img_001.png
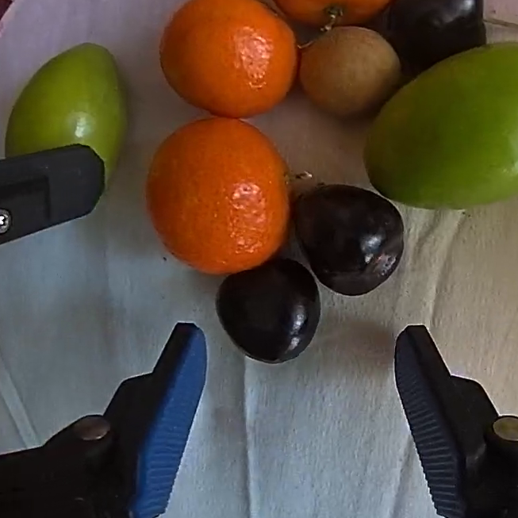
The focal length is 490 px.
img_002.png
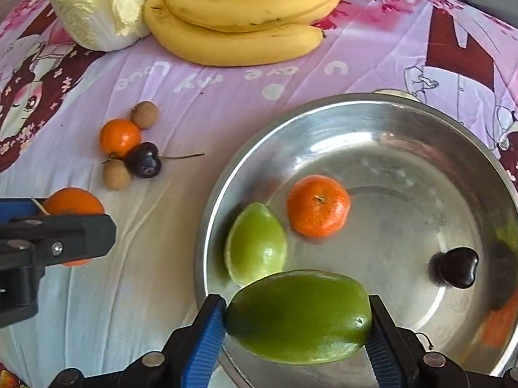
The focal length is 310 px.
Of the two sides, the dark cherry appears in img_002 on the left.
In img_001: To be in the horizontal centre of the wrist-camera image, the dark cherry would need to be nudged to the left.
